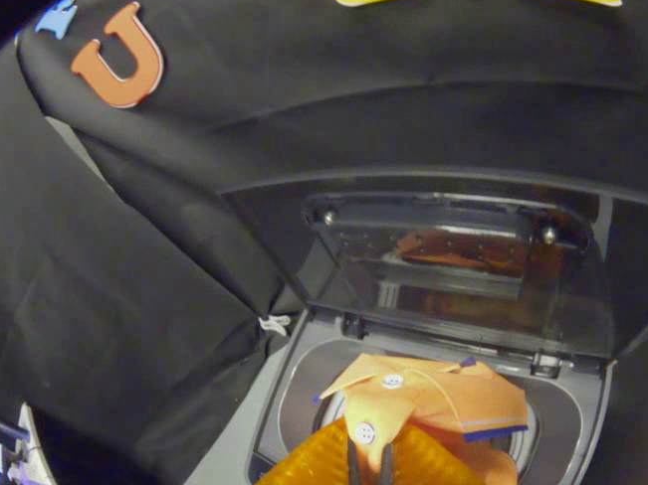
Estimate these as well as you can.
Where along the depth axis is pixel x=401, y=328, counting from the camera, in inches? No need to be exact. 13 inches
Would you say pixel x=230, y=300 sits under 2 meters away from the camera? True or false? true
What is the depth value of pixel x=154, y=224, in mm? 875 millimeters
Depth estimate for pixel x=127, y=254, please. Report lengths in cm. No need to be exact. 87 centimeters
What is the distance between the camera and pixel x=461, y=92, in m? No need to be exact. 0.38 meters
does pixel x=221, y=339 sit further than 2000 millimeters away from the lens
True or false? false
